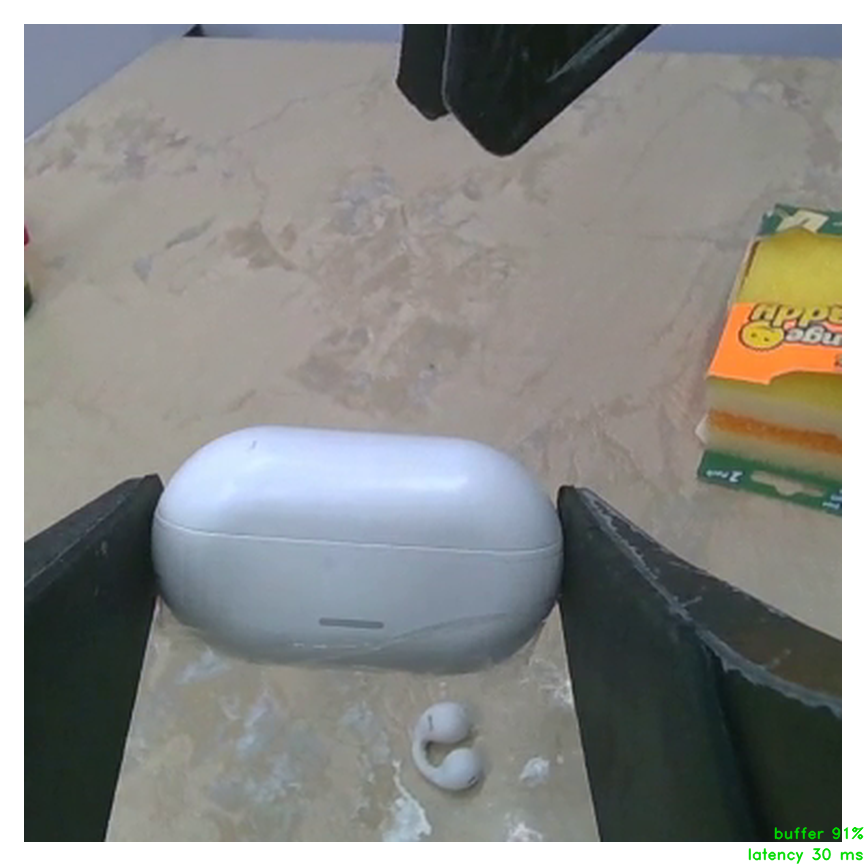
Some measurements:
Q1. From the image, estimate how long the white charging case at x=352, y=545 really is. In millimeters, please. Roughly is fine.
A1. around 65 millimetres

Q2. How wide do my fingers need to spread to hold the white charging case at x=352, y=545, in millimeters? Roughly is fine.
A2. around 37 millimetres

